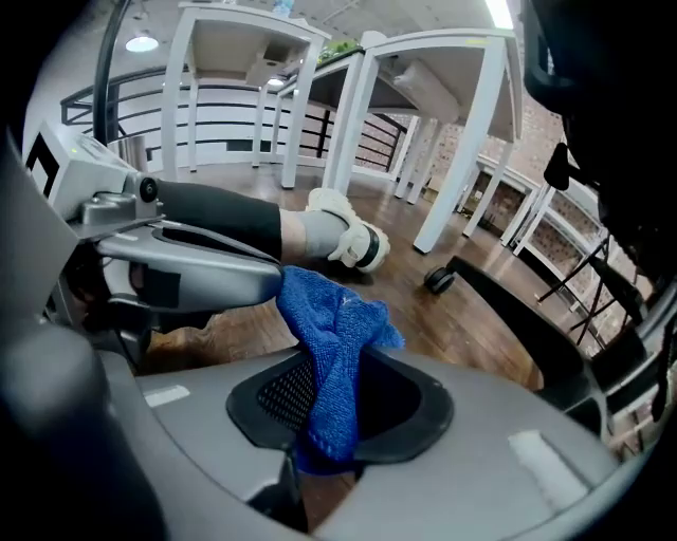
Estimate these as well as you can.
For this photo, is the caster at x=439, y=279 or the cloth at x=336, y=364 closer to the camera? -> The cloth
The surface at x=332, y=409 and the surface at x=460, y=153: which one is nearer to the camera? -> The surface at x=332, y=409
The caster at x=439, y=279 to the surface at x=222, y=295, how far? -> About 37.6 centimetres
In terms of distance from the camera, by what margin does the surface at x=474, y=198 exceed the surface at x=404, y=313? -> About 148.6 centimetres
